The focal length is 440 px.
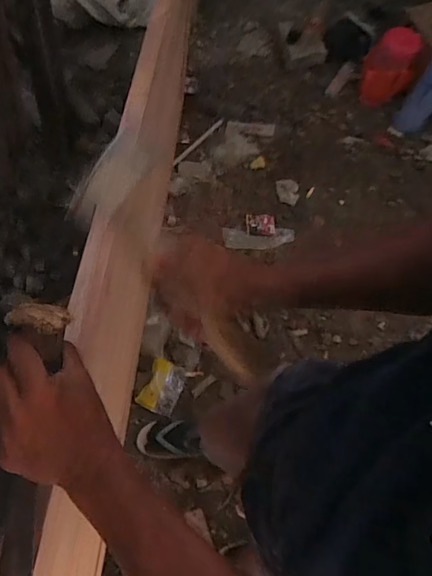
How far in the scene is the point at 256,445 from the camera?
552 mm

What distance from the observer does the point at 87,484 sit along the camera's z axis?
1.098 feet

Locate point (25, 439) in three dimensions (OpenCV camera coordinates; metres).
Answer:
(-0.153, 0.123, 0.325)

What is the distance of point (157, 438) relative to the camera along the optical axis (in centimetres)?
133.5

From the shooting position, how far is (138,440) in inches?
52.12

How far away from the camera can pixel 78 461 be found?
334 millimetres

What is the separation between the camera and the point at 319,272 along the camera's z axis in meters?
0.460

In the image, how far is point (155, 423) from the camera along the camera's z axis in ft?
4.452

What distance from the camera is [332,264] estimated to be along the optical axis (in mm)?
458

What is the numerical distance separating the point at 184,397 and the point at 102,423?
1.137 meters

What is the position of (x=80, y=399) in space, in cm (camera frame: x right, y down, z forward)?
(-11.8, 9.8, 35.4)

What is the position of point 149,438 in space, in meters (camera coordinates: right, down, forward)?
(-0.219, 0.478, 1.332)

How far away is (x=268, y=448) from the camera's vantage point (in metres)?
0.530
